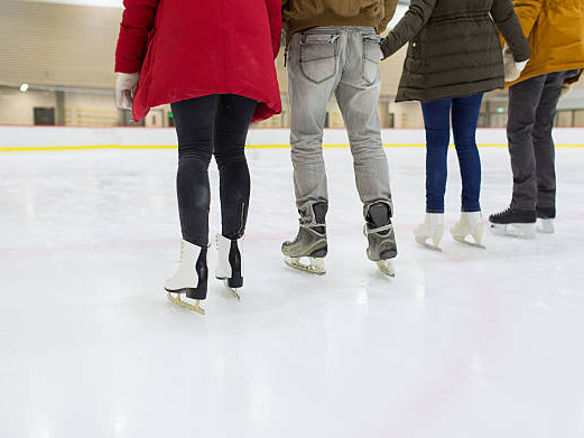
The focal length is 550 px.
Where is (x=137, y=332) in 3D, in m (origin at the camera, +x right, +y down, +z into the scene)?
(-0.34, 0.25, 1.21)

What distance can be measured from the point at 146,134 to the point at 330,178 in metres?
6.97

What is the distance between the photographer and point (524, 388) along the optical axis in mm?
906

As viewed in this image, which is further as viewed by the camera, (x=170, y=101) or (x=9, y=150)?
(x=9, y=150)

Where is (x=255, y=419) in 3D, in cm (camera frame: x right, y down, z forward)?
(-5, 30, 82)

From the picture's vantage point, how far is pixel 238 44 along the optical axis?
124 centimetres

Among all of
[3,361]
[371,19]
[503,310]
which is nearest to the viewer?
[3,361]

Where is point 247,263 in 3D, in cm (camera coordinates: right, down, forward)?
(-15, 15, 186)

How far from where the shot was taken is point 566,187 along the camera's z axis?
13.5 ft

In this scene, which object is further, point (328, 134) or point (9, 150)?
point (328, 134)

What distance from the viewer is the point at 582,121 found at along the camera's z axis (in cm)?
1310

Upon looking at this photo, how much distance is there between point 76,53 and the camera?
13.7 meters

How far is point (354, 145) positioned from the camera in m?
1.67

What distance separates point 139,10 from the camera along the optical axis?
1251 mm

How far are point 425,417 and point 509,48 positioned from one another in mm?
1616

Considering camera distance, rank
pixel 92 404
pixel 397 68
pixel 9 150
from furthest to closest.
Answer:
pixel 397 68 > pixel 9 150 > pixel 92 404

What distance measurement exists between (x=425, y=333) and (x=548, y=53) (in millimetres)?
1515

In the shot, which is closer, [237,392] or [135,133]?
[237,392]

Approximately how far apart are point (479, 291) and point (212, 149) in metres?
0.81

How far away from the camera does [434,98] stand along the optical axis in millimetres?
1866

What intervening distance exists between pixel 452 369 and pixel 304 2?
1.05 m

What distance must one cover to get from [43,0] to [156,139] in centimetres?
521

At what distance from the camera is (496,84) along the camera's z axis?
1.88m
